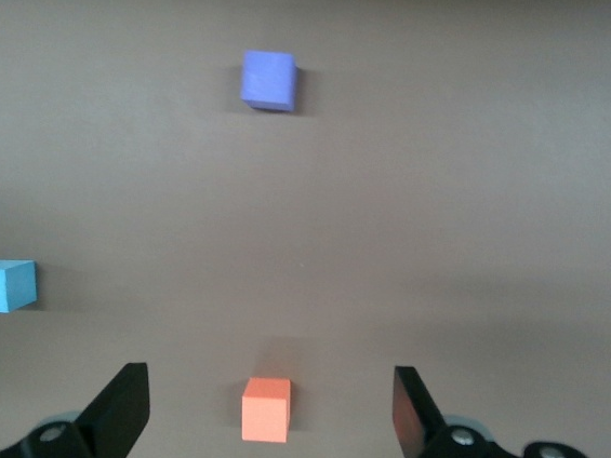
Along the viewing direction, how far away is point (523,271)? Give it in cm. -> 59.2 centimetres
point (494,202) or point (419,429) nearer to camera -> point (419,429)
Between point (61,241) and point (419,429), what's the distance? Give it in cm. -> 64.3 centimetres
